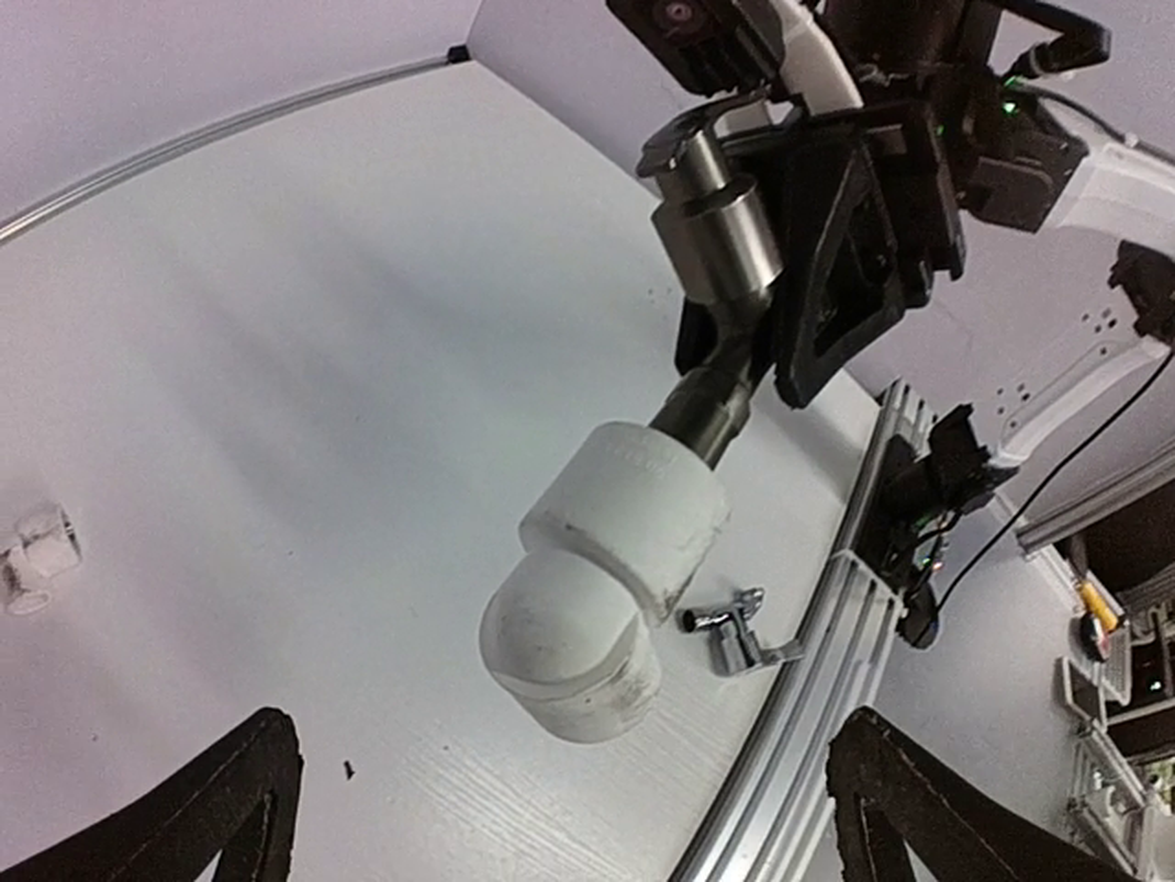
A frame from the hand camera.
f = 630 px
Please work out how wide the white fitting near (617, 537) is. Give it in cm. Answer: 3.0 centimetres
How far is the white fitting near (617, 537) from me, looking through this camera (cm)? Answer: 11.6 centimetres
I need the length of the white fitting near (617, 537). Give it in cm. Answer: 6.4 centimetres
